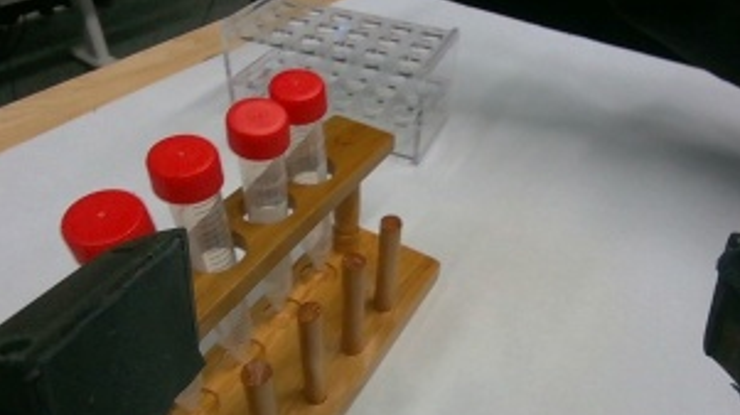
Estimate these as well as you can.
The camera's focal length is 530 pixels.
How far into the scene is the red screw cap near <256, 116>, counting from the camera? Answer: Around 17.5 cm.
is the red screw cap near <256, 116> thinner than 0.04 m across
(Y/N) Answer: Y
